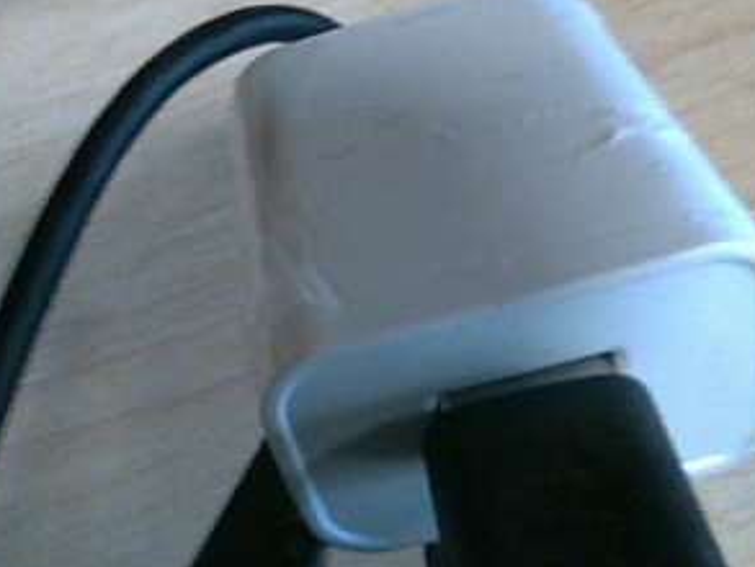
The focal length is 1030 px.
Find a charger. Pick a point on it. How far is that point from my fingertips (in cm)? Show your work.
Where the fingertips would meet: pixel (344, 453), depth ≈ 10.2 cm
Charger: pixel (488, 197), depth ≈ 8.0 cm
Ahead = object depth - fingertip depth = 8.0 - 10.2 = -2.2 cm
Right of the fingertips ≈ 0.9 cm
Down from the fingertips ≈ -2.4 cm
Total distance = √(ahead² + right² + down²) = √((-2.2)² + 0.9² + (-2.4)²) = 3.4 cm
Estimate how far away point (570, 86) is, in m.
0.09
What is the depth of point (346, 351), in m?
0.07
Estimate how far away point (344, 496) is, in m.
0.08
